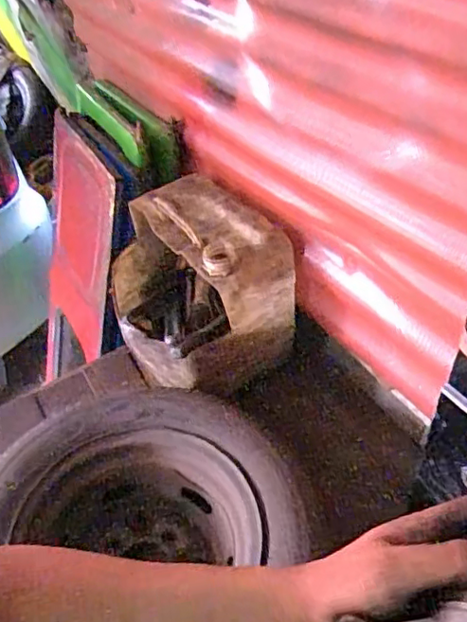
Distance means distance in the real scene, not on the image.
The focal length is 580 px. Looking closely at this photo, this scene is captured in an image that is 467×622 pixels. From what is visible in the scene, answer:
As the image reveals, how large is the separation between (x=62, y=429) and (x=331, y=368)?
452 mm

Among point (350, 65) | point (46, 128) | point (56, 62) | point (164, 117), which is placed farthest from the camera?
point (46, 128)

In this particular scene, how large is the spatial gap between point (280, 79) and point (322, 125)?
0.084 meters

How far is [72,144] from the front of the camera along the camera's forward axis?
1.118 meters

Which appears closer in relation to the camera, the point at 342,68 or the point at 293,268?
the point at 342,68

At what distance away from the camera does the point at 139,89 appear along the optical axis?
115.8 centimetres

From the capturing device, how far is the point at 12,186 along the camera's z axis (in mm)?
1466

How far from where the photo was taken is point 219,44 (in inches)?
32.30

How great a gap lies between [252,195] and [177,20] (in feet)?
0.975

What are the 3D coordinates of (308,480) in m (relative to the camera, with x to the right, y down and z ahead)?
(0.129, 0.293, 1.033)

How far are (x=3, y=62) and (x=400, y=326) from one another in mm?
2267

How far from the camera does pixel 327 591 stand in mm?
341

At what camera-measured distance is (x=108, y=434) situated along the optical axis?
89.0cm

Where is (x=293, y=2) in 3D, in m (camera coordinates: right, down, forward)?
(0.069, -0.359, 0.672)

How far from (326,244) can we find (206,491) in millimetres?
414

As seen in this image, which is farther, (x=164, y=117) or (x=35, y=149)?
(x=35, y=149)

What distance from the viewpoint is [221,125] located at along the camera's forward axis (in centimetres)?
95.2

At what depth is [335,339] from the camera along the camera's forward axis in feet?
3.221

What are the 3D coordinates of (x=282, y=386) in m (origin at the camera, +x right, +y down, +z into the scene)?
(0.086, 0.133, 1.042)

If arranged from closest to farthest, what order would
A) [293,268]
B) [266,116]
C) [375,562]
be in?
[375,562]
[266,116]
[293,268]

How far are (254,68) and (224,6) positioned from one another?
0.301ft

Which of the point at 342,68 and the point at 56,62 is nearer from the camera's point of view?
the point at 342,68

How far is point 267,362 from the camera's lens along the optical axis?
3.406 ft
